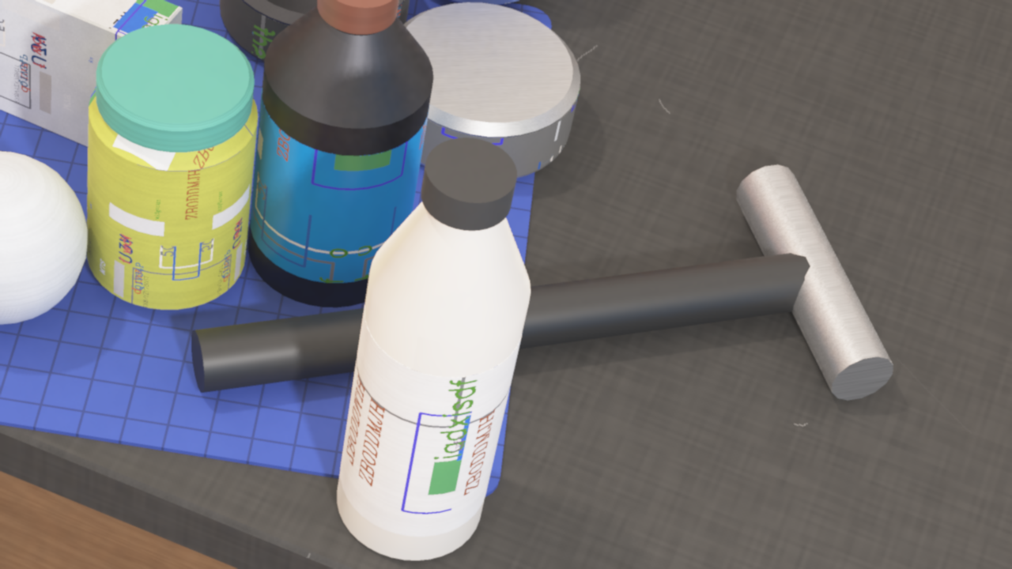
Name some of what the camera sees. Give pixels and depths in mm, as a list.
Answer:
- jar (170, 166): 859 mm

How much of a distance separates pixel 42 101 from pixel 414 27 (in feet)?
0.535

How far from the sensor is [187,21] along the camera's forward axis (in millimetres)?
1041

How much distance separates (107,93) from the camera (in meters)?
0.854

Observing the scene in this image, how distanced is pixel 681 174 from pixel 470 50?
4.29 inches

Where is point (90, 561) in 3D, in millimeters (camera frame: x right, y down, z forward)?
(-340, 227, 1891)

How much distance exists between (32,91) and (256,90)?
0.101m

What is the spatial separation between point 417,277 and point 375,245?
0.157 metres

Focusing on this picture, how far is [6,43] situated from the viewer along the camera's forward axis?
95.6 cm

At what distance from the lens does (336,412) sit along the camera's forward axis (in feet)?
2.957

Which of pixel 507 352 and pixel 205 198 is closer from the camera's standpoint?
pixel 507 352

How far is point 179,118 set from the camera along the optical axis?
85.0 cm

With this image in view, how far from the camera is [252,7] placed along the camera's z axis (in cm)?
100.8

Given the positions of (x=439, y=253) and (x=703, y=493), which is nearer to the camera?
(x=439, y=253)

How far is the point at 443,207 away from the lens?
743 mm

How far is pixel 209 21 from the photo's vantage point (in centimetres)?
104.3

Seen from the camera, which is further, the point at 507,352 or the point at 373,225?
the point at 373,225

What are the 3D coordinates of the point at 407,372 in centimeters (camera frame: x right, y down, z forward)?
(-3.3, 3.0, 78.4)
